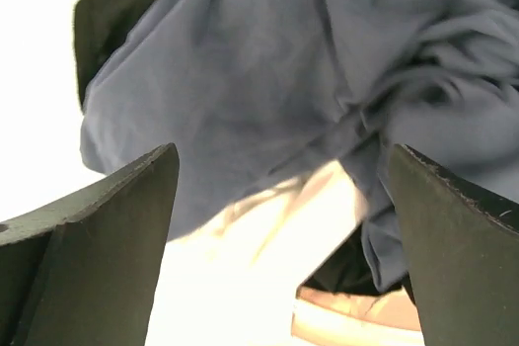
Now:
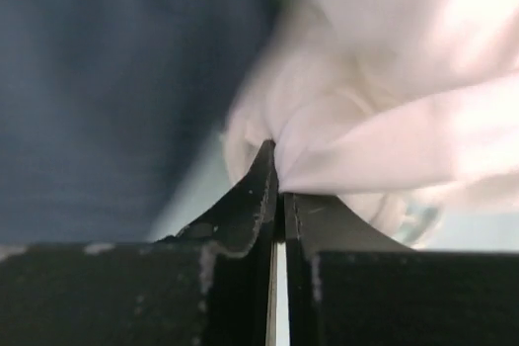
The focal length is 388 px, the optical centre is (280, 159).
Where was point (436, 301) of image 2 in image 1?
on the gripper
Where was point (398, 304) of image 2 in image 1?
on the gripper
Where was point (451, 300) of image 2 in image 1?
on the gripper
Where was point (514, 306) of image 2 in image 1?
on the gripper
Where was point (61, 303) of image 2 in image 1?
on the gripper
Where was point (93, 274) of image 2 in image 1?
on the gripper
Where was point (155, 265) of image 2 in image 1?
on the gripper
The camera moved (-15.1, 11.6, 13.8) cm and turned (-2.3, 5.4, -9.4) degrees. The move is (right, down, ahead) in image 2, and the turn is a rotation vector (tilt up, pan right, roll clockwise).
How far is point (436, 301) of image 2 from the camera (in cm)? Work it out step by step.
In image 1: it moves with the camera, so can't triangulate
Depth by eye ≈ 3.3 cm
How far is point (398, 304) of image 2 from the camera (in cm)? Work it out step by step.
In image 1: it moves with the camera, so can't triangulate
Depth by eye ≈ 3.3 cm
